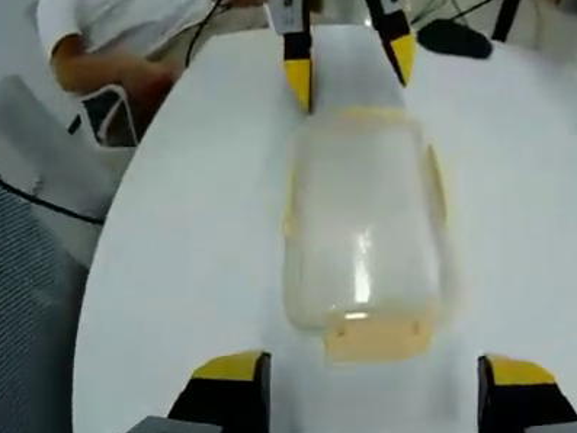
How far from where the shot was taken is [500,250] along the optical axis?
0.174 meters

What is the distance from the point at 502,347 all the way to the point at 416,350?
0.056 m

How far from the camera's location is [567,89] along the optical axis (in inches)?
10.14

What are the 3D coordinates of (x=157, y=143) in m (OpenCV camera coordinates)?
(-0.138, -0.073, 0.291)

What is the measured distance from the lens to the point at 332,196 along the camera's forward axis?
219mm

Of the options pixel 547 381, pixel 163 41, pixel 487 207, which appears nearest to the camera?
pixel 547 381

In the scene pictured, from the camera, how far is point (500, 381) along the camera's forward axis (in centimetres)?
6.8

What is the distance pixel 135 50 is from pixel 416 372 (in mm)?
797

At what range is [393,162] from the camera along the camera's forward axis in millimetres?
227

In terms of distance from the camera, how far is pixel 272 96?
0.967ft

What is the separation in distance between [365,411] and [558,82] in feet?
1.484

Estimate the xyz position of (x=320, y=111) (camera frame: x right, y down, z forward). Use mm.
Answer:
(26, -97, 271)

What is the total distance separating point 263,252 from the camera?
206 millimetres

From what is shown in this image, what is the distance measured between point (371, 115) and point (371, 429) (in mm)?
245

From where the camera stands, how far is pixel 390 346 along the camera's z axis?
157mm

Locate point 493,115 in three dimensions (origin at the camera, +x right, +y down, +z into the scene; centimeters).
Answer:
(19.5, -10.3, 24.1)

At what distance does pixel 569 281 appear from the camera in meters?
0.148

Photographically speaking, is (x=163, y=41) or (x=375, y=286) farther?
(x=163, y=41)

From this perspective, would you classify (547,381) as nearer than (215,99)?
Yes

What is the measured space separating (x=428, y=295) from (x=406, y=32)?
0.642ft

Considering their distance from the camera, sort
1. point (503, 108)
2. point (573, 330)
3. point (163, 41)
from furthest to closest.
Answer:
point (163, 41)
point (503, 108)
point (573, 330)

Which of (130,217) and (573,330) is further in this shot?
(130,217)

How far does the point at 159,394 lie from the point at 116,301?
0.079 metres
